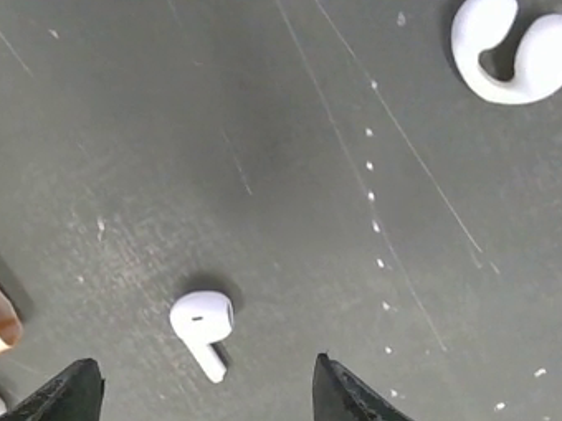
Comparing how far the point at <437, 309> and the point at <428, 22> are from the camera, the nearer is the point at <428, 22>.
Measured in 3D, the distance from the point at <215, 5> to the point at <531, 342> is 4.9 inches.
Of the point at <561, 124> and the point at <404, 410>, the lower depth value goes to the point at <561, 124>.
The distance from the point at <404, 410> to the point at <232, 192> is 3.4 inches.
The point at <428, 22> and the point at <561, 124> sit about 1.6 inches from each other.
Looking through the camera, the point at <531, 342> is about 7.3 inches away.
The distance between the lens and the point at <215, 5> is 6.4 inches.
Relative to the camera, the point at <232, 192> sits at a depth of 7.1 inches.
